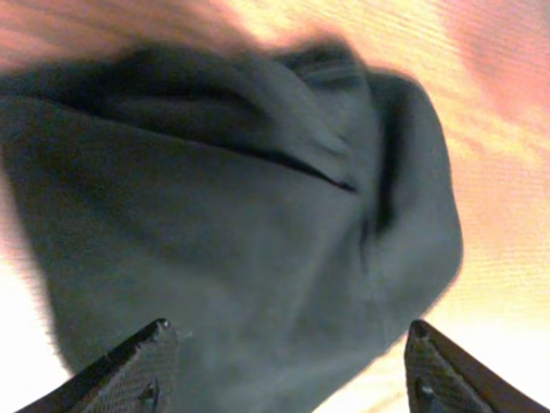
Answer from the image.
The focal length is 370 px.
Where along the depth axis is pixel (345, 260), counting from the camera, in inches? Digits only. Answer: 9.9
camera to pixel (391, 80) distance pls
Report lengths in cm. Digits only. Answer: 26.8
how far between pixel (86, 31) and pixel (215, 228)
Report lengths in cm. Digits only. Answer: 12.1
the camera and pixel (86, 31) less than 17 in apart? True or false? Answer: true
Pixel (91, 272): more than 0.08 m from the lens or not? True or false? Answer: true
